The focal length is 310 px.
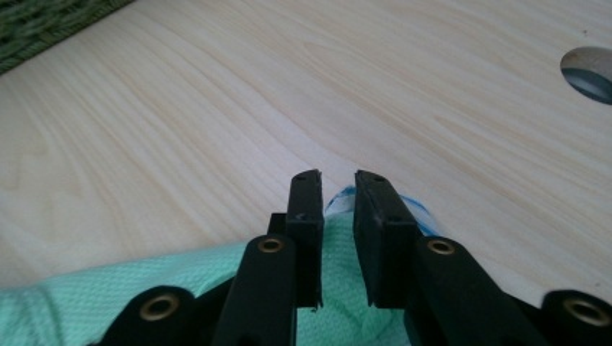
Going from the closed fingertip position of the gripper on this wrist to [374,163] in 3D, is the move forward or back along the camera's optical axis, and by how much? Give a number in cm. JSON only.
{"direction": "forward", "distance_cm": 5.5}

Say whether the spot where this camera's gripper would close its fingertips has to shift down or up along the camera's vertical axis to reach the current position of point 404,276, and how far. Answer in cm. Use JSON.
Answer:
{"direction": "down", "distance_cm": 1.8}

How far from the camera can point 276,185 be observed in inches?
6.44

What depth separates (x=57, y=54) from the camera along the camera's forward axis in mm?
218

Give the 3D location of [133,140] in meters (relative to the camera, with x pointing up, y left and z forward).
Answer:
(0.019, 0.099, 0.180)

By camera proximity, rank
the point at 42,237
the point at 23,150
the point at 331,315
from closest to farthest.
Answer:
the point at 331,315
the point at 42,237
the point at 23,150

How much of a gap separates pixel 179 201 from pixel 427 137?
138 mm

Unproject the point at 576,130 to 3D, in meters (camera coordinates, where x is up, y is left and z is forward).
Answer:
(0.023, -0.149, 0.171)

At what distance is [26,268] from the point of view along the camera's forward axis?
149 mm

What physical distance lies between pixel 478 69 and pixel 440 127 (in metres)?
0.05

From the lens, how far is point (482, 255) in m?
0.14

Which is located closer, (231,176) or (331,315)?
(331,315)

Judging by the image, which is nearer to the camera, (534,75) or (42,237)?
(42,237)

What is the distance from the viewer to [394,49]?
205 millimetres

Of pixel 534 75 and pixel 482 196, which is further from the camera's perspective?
pixel 534 75

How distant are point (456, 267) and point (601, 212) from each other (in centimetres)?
14.2

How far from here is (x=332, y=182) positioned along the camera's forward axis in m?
0.16

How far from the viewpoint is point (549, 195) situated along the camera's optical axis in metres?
0.15

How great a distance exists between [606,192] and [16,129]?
328 mm

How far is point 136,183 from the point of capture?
0.17 m

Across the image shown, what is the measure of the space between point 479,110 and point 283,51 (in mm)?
127

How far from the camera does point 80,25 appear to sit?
226 mm

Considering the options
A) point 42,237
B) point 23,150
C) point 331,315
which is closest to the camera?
point 331,315

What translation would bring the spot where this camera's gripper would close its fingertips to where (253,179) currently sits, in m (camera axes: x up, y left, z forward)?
(0.003, 0.036, 0.053)

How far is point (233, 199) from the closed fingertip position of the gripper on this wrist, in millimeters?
67

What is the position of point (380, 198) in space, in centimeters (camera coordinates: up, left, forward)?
(-0.7, -2.0, 8.5)

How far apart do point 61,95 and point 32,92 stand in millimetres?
21
